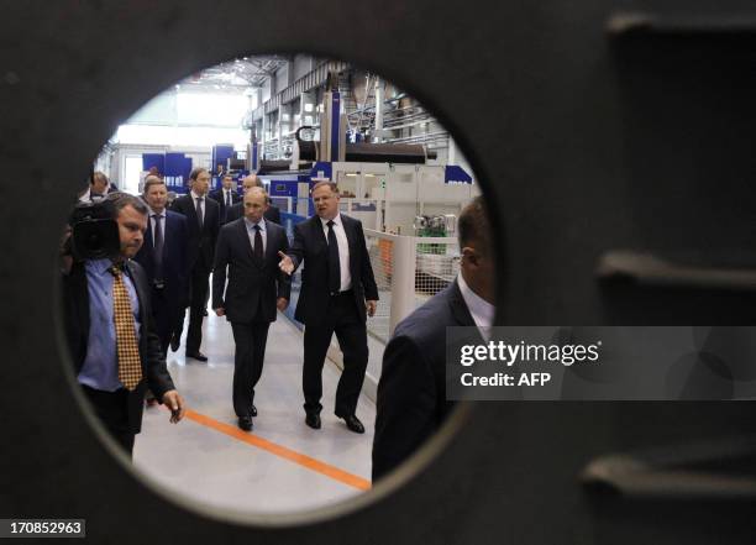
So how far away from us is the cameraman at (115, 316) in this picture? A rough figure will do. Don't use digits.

Four hundred thirty-eight centimetres

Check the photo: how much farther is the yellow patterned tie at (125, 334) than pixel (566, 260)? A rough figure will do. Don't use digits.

Two hundred nineteen centimetres

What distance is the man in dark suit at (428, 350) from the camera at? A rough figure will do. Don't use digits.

Three hundred twenty-three centimetres

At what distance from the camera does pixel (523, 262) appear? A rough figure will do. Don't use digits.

Two hundred twenty-one centimetres

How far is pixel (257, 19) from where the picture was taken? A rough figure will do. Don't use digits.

Two hundred fourteen centimetres

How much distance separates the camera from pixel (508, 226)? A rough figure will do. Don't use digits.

Two hundred twenty-one centimetres

